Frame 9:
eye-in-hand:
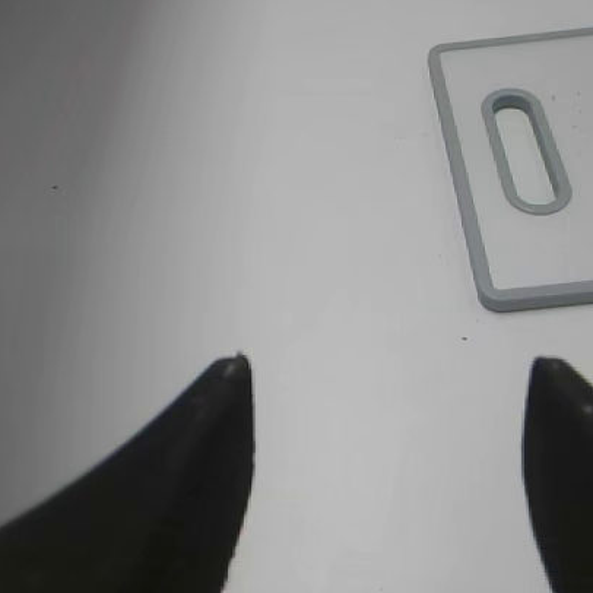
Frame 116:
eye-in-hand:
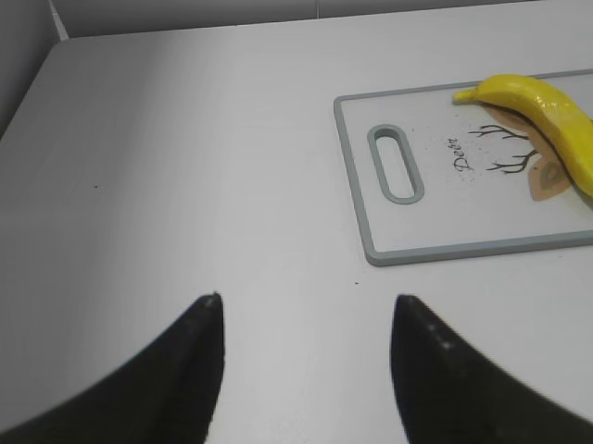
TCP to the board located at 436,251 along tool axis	24.6cm
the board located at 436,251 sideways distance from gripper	right by 11.2cm
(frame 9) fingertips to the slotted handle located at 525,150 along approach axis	34.5cm
